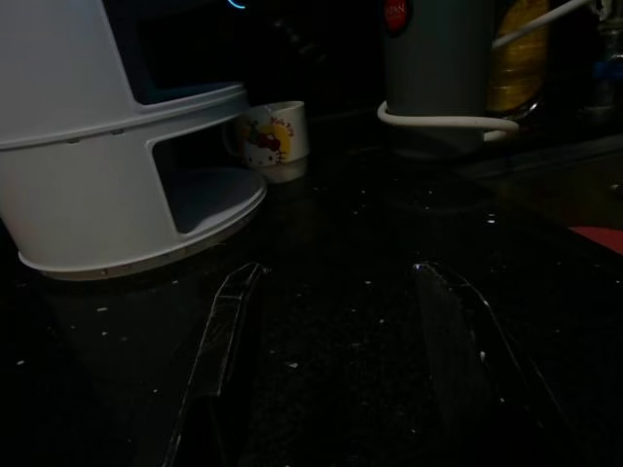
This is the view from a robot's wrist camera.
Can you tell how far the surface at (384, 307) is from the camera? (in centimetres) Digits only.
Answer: 22.4
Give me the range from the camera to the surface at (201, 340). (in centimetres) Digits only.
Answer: 7.4
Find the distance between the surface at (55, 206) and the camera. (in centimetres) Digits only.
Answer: 27.8
